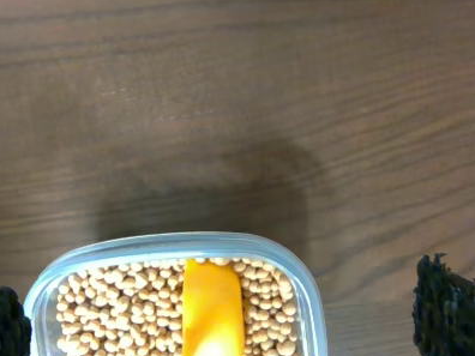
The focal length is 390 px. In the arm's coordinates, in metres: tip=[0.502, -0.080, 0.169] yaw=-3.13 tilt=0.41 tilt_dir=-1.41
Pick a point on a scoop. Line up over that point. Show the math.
Scoop: at (214, 323)
Spot straight below the gripper: (220, 234)
Error right in the picture ≈ -0.004 m
Error up in the picture ≈ -0.047 m
Picture right, in the arm's axes = (cos(yaw), sin(yaw)) = (cos(-3.13), sin(-3.13)) = (-1.000, -0.012)
Picture up, in the arm's axes = (-sin(yaw), cos(yaw)) = (0.012, -1.000)
Move = error right * picture right + error up * picture up = -0.004 * (-1.000, -0.012) + (-0.047) * (0.012, -1.000) = (0.003, 0.047) m
New position = tip + move = (0.502, -0.080) + (0.003, 0.047) = (0.505, -0.033) m
Distance to move = sqrt(0.003^2 + 0.047^2) = 0.047 m
Lined up to begin with (within 0.02 m)? 0.047 >= 0.02, so no
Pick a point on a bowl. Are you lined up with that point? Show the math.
Bowl: at (194, 245)
Spot straight below the gripper: (220, 234)
Error right in the picture ≈ -0.013 m
Error up in the picture ≈ -0.006 m
Picture right, in the arm's axes = (cos(yaw), sin(yaw)) = (cos(-3.13), sin(-3.13)) = (-1.000, -0.012)
Picture up, in the arm's axes = (-sin(yaw), cos(yaw)) = (0.012, -1.000)
Move = error right * picture right + error up * picture up = -0.013 * (-1.000, -0.012) + (-0.006) * (0.012, -1.000) = (0.013, 0.006) m
New position = tip + move = (0.502, -0.080) + (0.013, 0.006) = (0.515, -0.074) m
Distance to move = sqrt(0.013^2 + 0.006^2) = 0.014 m
Lined up (within 0.02 m)? 0.014 < 0.02, so yes
